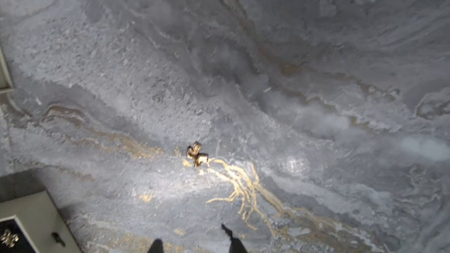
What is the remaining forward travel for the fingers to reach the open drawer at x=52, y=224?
2.6 inches
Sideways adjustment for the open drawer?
5.0 inches left
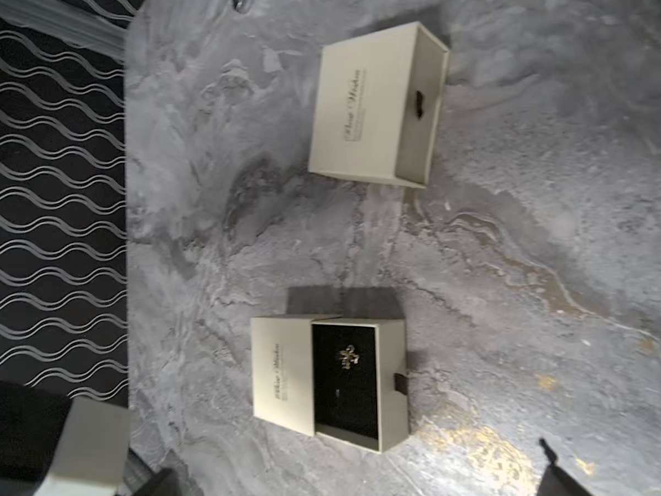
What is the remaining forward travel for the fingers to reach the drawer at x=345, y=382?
5.5 inches
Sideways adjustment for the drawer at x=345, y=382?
0.6 inches left
